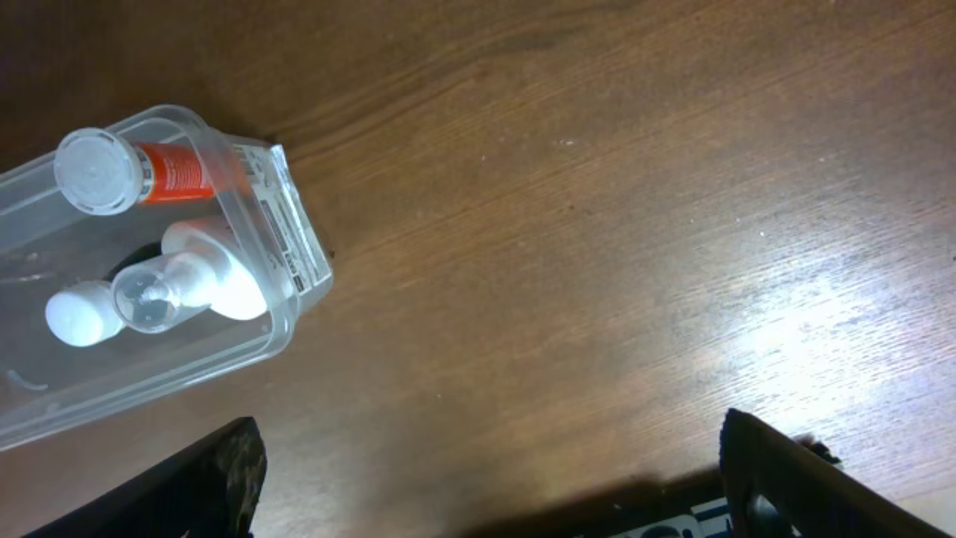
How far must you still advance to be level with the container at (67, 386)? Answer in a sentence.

Measured along the approach axis, the fingertips are short of the container at (67, 386) by 23.5 cm.

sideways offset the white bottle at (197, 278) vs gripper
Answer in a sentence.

The lateral offset of the white bottle at (197, 278) from the gripper fingertips is 12.6 cm left.

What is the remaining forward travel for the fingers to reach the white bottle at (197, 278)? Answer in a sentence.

For the fingertips to be even with the white bottle at (197, 278), the arm must advance 12.5 cm.

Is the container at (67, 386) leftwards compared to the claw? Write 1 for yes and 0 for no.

1

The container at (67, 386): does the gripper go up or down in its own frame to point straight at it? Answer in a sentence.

In the gripper's frame, the vertical direction toward the container at (67, 386) is down.

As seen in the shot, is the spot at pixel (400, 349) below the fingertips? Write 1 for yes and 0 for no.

0.

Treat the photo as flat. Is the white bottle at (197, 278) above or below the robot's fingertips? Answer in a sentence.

In the photo, the white bottle at (197, 278) is above the robot's fingertips.

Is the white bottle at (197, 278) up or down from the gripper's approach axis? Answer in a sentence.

To aim directly at the white bottle at (197, 278), the end effector must shift, in its own frame, down.

